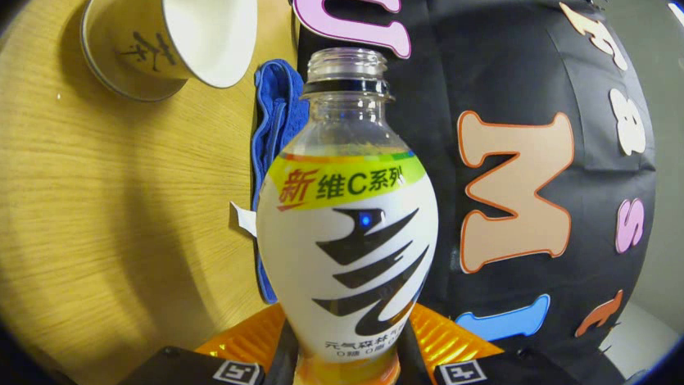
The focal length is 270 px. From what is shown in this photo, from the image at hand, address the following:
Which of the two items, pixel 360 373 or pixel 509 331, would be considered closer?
pixel 360 373

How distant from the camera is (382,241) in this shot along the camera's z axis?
2.40 inches

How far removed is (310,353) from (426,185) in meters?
0.08

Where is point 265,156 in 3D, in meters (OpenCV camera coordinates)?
(-0.086, -0.046, 0.285)

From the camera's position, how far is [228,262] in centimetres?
21.7

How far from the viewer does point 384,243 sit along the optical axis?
0.200 ft

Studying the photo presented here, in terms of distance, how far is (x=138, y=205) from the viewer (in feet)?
0.37

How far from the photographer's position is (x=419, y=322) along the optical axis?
97 mm

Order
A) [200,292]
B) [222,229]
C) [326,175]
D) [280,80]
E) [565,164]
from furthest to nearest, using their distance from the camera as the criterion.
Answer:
[565,164] > [280,80] > [222,229] > [200,292] > [326,175]

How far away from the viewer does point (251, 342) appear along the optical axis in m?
0.08

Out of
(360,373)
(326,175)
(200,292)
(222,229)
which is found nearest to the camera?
(326,175)

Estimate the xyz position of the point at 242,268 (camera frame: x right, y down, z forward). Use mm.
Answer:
(-100, 86, 241)

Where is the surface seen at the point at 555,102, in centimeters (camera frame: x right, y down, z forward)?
(52.2, -24.4, 45.1)

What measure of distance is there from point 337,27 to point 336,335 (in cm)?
59.2

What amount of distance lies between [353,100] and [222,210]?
7.39 inches

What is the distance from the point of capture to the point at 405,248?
0.06 meters

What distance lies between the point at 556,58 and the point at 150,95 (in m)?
0.83

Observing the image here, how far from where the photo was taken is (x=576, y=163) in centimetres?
46.4

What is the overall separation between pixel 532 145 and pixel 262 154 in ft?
1.83

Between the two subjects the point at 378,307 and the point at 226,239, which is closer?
the point at 378,307

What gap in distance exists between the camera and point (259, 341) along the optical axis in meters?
0.08

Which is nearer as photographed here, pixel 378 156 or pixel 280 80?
pixel 378 156

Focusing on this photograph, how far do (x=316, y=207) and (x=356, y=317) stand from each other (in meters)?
0.04
